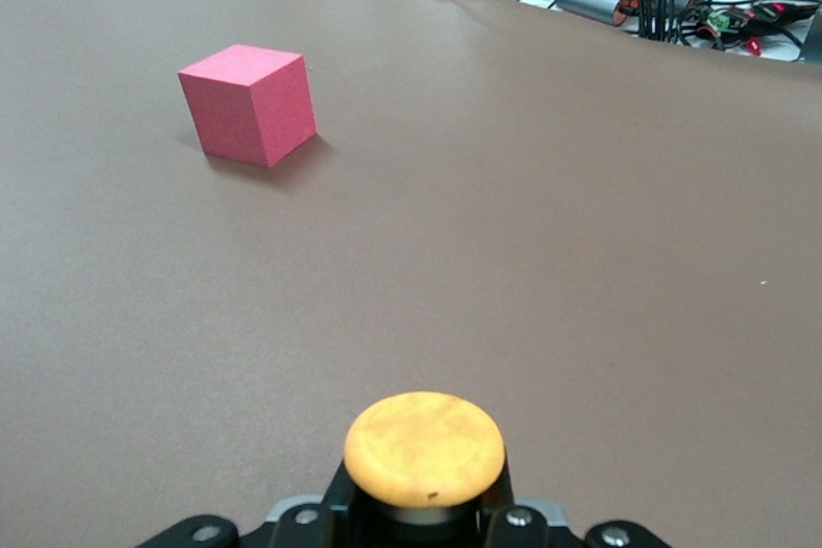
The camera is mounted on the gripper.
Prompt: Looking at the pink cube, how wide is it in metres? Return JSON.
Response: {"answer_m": 0.081}

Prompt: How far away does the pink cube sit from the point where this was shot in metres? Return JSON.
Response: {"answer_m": 0.345}

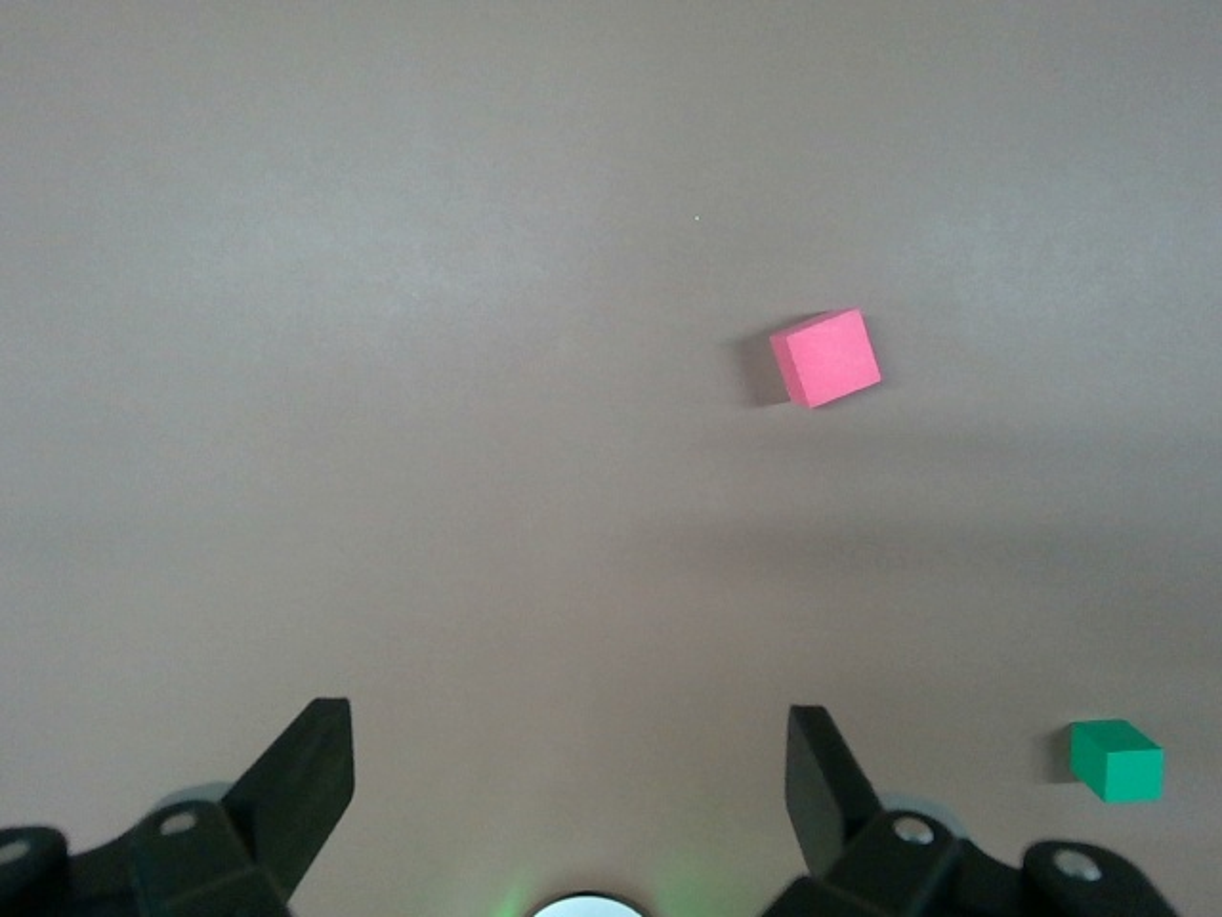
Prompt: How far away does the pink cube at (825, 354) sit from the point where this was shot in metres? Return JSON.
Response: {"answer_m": 0.564}

